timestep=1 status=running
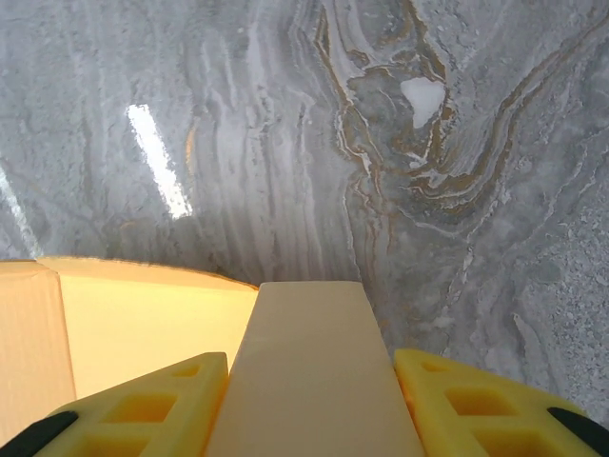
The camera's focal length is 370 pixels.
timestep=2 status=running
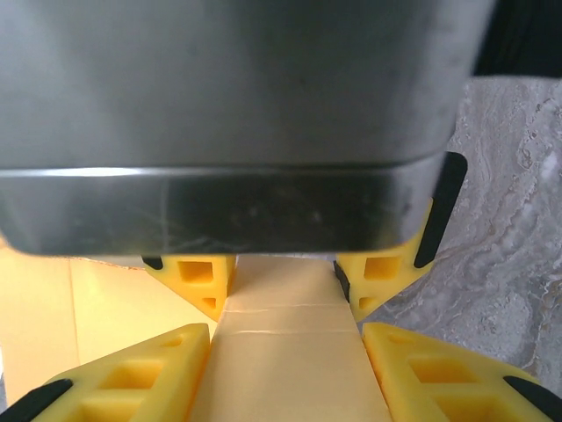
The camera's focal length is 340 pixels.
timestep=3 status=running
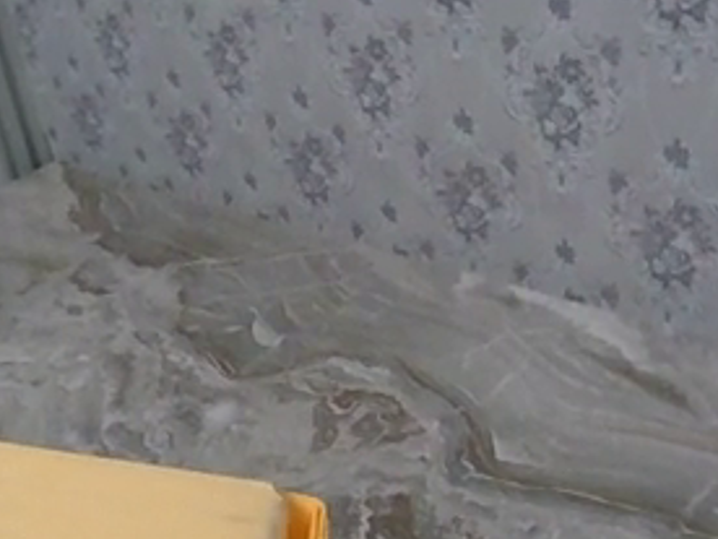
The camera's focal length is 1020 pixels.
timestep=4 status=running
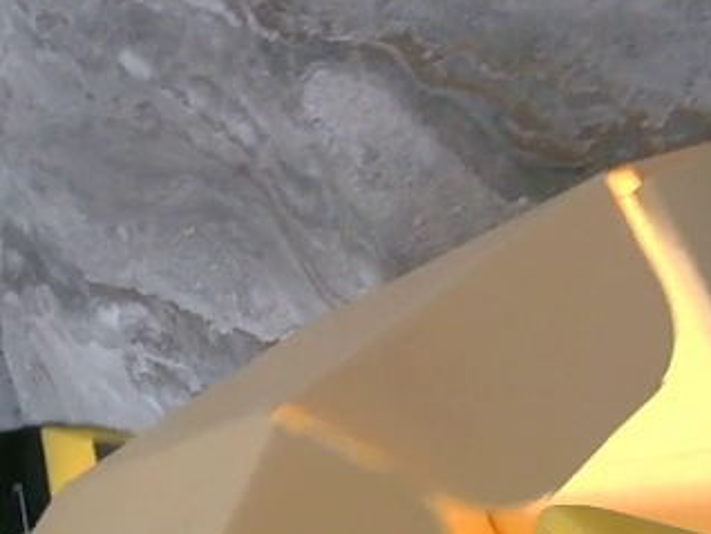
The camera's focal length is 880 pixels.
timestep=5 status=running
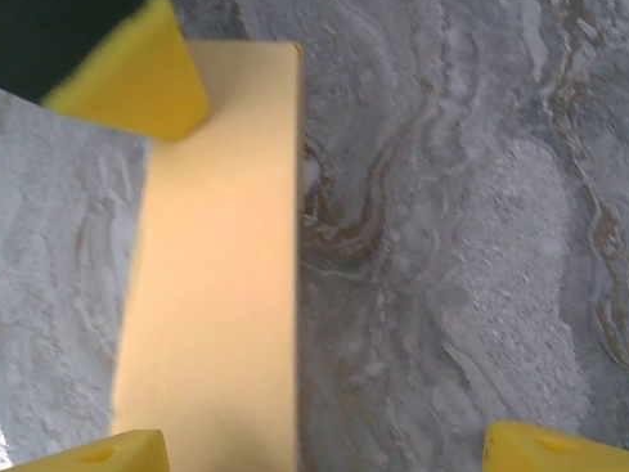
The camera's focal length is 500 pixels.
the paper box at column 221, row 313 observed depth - 121 mm
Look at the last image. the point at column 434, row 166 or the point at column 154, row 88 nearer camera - The point at column 154, row 88
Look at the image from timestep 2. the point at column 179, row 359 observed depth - 72 mm
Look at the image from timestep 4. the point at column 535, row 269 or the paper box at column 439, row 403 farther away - The point at column 535, row 269
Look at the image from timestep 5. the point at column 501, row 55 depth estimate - 299 mm
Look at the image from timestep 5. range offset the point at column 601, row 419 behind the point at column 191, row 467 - 94 mm
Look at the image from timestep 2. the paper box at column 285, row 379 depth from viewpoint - 77 mm
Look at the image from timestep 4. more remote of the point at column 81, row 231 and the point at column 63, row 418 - The point at column 63, row 418
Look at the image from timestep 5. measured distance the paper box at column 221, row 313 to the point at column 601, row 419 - 175 mm
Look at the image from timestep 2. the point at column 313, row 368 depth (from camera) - 80 mm
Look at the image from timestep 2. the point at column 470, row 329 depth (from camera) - 286 mm
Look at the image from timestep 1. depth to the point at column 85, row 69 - 185 mm
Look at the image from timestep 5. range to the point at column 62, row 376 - 211 mm
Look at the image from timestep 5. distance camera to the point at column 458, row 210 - 251 mm
